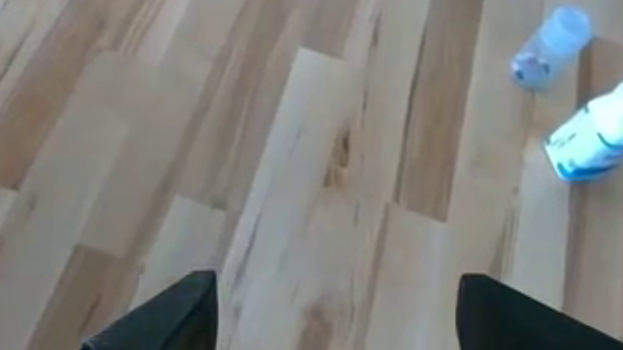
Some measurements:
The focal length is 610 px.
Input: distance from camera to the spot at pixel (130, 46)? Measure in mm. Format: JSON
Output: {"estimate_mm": 420}
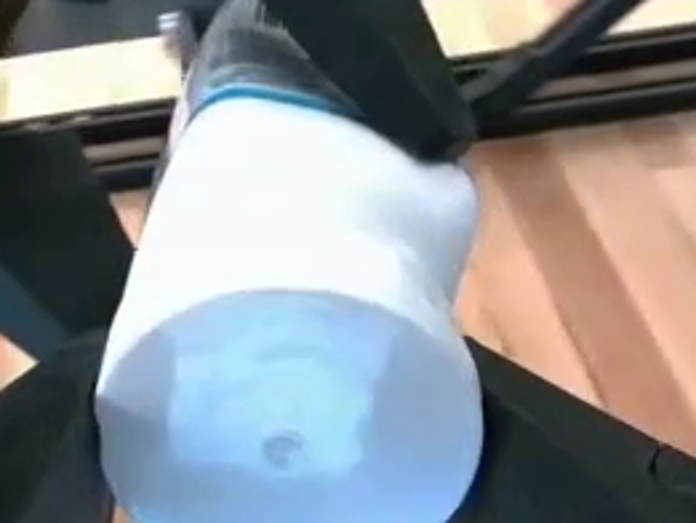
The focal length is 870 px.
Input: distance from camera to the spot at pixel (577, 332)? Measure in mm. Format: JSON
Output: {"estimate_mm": 500}
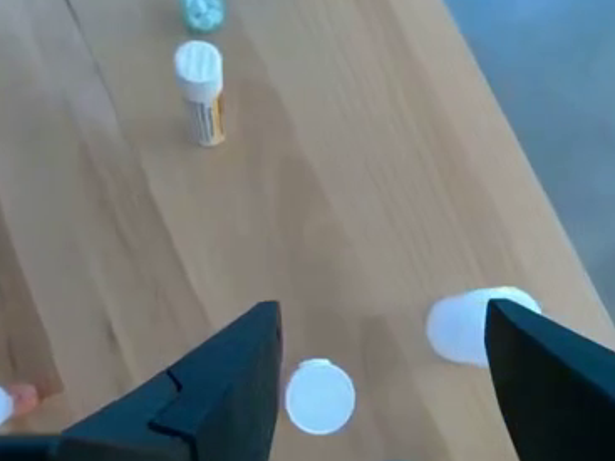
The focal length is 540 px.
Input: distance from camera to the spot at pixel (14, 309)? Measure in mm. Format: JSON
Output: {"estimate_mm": 393}
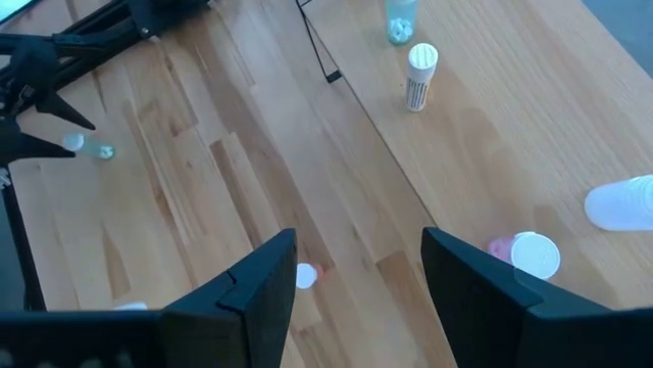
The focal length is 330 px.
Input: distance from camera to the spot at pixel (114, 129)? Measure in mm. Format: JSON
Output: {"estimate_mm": 496}
